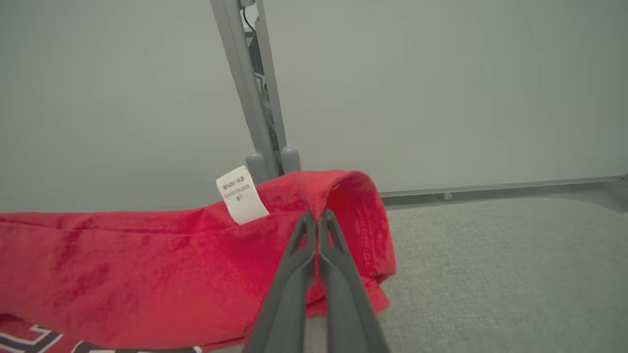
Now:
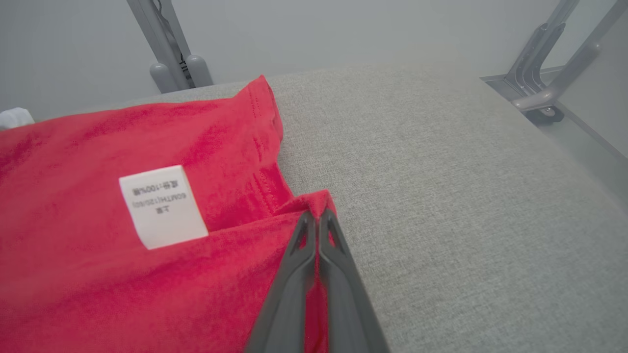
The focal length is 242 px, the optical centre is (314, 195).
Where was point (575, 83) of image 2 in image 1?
out of view
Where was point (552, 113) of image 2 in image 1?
out of view
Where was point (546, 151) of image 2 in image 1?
out of view
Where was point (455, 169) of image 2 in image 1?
out of view
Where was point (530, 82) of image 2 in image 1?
out of view
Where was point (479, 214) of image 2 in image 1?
out of view
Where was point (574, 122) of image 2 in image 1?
out of view
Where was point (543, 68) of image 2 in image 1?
out of view
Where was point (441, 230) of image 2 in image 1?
out of view
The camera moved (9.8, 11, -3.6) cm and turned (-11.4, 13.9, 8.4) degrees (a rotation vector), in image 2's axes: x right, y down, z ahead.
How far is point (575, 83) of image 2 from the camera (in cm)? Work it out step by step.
Same point in image 1: out of view, so can't triangulate
Estimated depth ≈ 62.0 cm
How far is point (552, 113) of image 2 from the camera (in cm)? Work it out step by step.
Same point in image 1: out of view, so can't triangulate
Estimated depth ≈ 69.4 cm
